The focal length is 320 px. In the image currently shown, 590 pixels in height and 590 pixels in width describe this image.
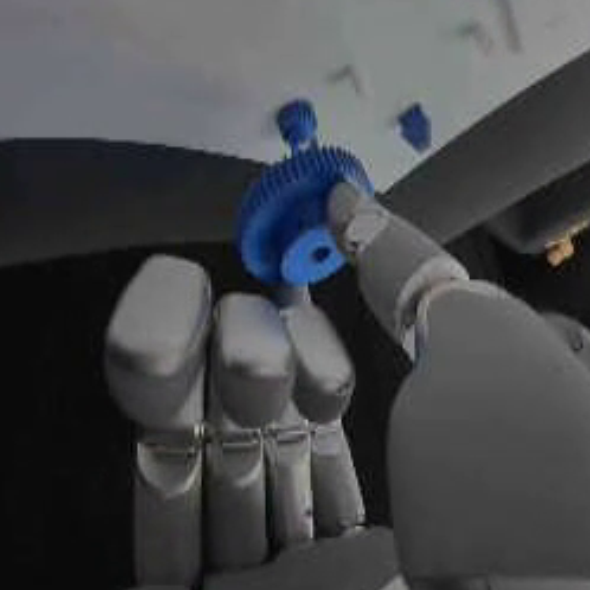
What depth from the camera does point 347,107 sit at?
18.8cm

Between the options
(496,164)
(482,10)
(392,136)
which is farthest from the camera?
(496,164)

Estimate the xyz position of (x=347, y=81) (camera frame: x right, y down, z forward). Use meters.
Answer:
(0.025, -0.096, 0.166)

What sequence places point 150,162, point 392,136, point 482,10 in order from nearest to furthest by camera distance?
point 482,10 < point 150,162 < point 392,136

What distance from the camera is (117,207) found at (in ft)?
0.635

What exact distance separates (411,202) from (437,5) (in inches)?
10.53

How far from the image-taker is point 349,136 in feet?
0.705

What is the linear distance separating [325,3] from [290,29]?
0.70 inches

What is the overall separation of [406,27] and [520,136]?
245 millimetres

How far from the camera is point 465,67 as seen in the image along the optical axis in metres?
0.172

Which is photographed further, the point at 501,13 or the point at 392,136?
the point at 392,136

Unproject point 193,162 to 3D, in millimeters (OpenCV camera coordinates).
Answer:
(-63, -65, 190)

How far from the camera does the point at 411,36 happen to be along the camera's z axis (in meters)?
0.145

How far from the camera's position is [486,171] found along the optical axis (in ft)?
1.181

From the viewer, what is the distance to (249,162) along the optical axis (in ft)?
0.693

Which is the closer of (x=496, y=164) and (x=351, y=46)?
(x=351, y=46)

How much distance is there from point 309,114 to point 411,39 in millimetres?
64

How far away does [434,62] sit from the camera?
0.165m

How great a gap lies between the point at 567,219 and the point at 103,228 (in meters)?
1.492

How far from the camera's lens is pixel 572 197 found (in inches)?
37.24

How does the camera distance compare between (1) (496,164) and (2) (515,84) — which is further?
(1) (496,164)

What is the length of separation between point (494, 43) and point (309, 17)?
0.395ft

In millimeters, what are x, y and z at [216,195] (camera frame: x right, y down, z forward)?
(-58, -58, 231)
